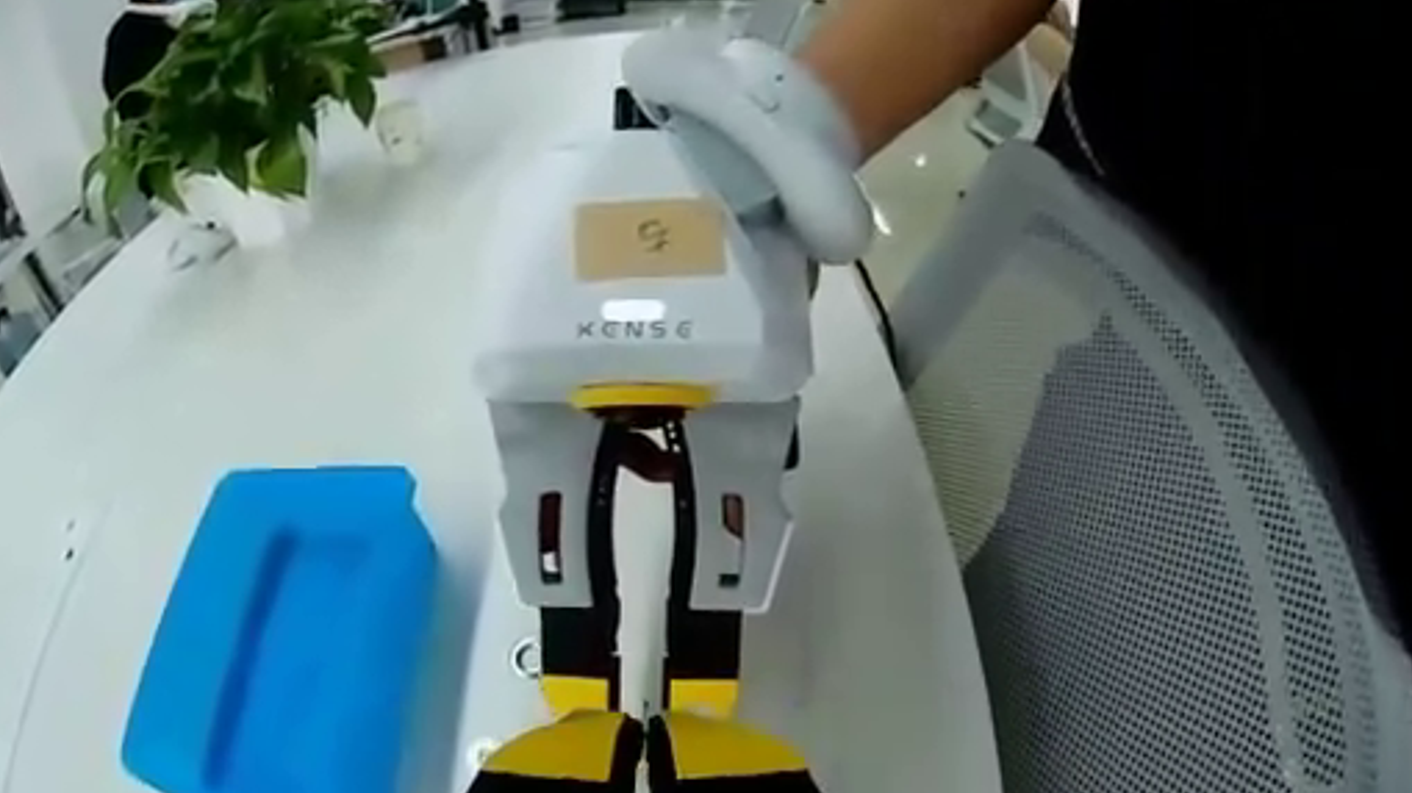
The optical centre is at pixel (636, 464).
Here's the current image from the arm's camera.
Q: Report x, y, z in centimetres for the tan label, relative to the camera, with axes x forward, y left, z up.
A: 9.4, 0.2, 3.5
